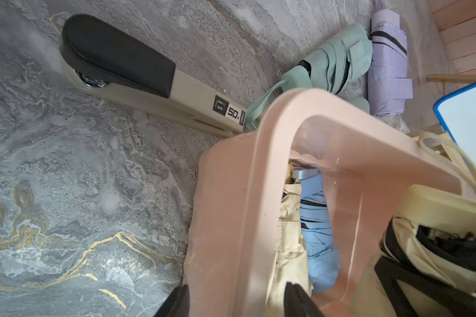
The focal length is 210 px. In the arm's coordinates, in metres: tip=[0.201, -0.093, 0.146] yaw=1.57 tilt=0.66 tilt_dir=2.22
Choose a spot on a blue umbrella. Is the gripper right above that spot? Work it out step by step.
Blue umbrella: pixel (315, 226)
Spot straight below the gripper: (237, 292)
Gap right in the image ≈ 0.173 m
Gap up in the image ≈ -0.028 m, after correcting for the viewing angle (in raw pixels, the point is above the landing spot)
Image right, in the arm's axes = (cos(yaw), sin(yaw)) = (cos(1.57), sin(1.57)) = (0.001, 1.000)
Image up, in the arm's axes = (-sin(yaw), cos(yaw)) = (-1.000, 0.001)
Move = gap right · image right + gap up · image up = 0.173 · (0.001, 1.000) + (-0.028) · (-1.000, 0.001) = (0.028, 0.173) m
Goal = tip + move = (0.201, -0.093) + (0.028, 0.173) = (0.229, 0.080) m
Distance to move = √(0.028² + 0.173²) = 0.175 m
Lined up (within 0.02 m)? 0.175 ≥ 0.02, so no
